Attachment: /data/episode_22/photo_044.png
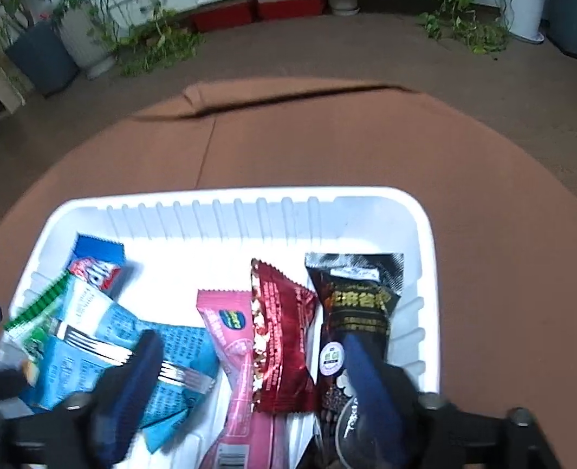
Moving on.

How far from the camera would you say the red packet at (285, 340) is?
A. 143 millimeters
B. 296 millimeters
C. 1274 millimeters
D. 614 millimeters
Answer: A
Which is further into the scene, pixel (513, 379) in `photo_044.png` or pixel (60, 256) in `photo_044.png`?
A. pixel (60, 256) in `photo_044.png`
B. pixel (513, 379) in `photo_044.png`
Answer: A
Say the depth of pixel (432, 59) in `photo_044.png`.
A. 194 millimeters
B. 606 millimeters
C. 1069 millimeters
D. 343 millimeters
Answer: C
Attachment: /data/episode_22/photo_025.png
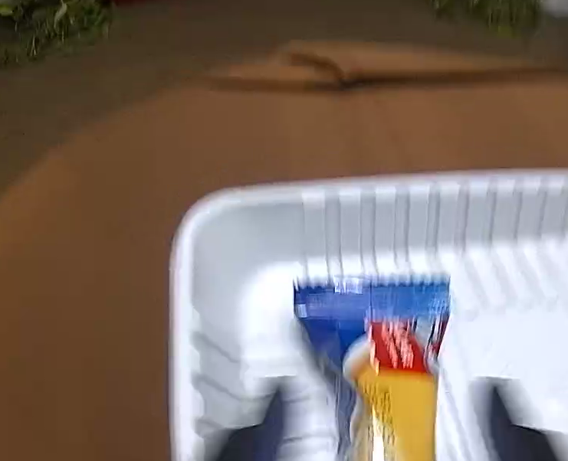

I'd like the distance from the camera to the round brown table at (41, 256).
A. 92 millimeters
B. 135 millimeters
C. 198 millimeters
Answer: C
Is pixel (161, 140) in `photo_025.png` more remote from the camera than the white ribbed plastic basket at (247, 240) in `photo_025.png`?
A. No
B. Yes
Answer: B
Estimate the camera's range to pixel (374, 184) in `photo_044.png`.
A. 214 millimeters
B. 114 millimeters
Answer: A
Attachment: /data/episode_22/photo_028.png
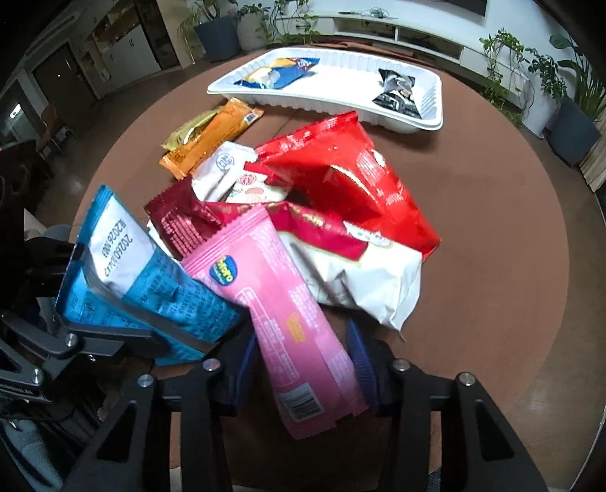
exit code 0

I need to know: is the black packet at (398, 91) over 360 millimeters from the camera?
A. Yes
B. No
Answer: B
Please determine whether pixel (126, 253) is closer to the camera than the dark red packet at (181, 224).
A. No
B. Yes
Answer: B
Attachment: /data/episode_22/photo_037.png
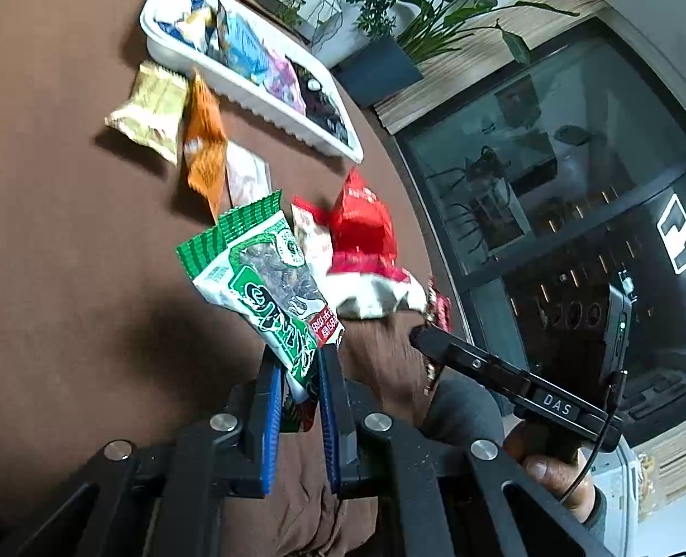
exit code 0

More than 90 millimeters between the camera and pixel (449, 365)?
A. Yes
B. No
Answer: A
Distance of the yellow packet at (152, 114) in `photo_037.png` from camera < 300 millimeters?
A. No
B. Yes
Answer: B
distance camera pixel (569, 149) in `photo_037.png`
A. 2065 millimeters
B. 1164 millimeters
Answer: A
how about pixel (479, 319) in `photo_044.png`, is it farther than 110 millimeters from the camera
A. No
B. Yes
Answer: B
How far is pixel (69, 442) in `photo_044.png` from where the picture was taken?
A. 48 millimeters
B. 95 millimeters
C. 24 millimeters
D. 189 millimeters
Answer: A
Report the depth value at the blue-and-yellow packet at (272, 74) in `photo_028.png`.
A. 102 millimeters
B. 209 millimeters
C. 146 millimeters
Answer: B
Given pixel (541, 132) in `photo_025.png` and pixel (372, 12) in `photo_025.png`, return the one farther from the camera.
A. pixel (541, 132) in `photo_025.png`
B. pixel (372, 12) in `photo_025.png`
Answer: B
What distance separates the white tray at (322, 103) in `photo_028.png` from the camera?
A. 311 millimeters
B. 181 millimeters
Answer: B
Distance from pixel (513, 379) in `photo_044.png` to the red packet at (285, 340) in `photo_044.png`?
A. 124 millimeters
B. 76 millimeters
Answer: A
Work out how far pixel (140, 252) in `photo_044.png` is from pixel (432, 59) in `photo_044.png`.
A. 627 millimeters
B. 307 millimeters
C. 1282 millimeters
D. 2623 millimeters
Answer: C
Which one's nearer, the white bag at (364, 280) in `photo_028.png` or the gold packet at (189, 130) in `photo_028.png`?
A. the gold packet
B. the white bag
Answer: B
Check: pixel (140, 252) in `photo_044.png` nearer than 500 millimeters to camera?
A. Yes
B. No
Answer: A
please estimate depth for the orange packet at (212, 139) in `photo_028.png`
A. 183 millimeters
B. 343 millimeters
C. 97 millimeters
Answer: A
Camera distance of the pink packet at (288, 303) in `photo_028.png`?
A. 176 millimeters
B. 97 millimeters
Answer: B
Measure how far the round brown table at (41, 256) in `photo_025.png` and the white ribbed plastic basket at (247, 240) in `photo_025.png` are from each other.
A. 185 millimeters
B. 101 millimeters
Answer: B
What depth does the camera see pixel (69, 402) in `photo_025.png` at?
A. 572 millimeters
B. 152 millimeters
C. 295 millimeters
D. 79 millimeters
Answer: B
